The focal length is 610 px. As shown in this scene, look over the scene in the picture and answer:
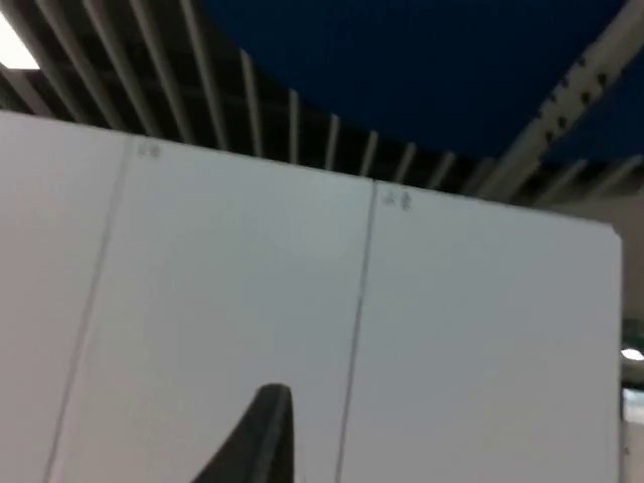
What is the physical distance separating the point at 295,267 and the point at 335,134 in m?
1.59

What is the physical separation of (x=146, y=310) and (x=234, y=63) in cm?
145.1

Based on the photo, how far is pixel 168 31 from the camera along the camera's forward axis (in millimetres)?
1987

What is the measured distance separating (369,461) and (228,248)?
312 millimetres

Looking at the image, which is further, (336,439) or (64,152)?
(64,152)

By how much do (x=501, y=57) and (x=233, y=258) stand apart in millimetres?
431

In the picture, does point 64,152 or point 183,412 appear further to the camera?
point 64,152

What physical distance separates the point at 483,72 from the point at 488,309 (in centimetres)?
32.6

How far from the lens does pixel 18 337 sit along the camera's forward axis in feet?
2.45

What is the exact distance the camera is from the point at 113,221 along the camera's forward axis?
0.79 metres

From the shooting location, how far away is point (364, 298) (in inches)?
30.33

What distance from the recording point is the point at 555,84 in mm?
836

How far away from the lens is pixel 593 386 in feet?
2.45

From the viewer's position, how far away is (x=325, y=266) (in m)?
0.78

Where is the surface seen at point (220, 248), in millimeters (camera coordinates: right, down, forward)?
(-128, -14, 784)

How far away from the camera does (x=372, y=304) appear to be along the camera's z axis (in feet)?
2.53

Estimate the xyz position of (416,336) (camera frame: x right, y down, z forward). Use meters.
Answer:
(0.118, 0.096, 0.760)

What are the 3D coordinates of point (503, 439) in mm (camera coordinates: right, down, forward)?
(215, 212, 726)

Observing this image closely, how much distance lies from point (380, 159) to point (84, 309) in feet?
5.91

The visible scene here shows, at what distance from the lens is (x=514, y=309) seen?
2.522 feet
